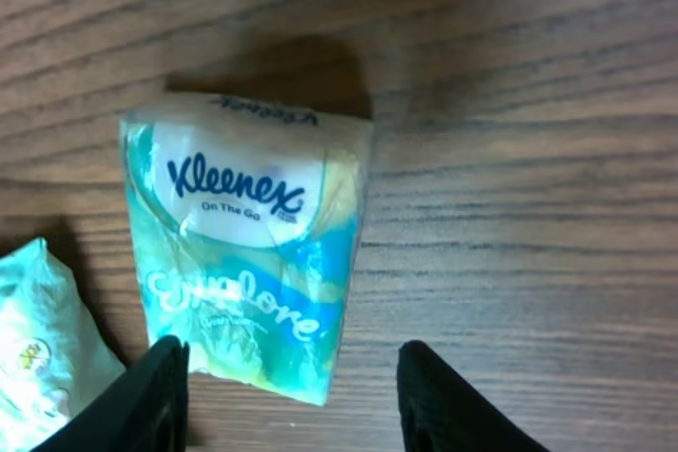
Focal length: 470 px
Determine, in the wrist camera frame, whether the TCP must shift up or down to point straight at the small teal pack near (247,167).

Up, in the image.

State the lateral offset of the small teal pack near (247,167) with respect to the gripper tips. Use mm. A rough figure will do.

It comes to 12 mm to the left.

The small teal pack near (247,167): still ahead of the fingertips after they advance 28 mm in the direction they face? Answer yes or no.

No.

